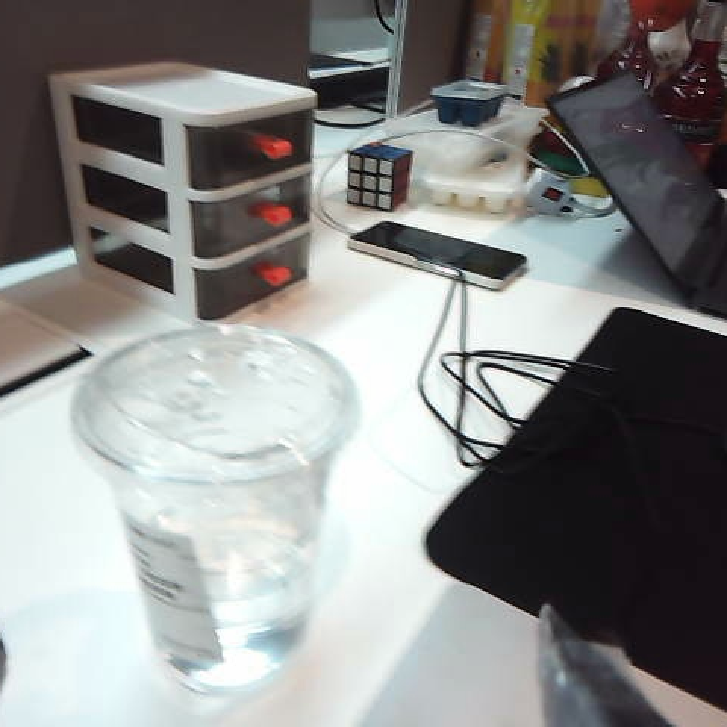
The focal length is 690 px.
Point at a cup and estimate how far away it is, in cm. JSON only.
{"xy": [214, 502], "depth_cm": 20.4}
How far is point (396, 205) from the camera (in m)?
0.780
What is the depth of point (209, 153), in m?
0.461
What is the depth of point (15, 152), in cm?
51.1
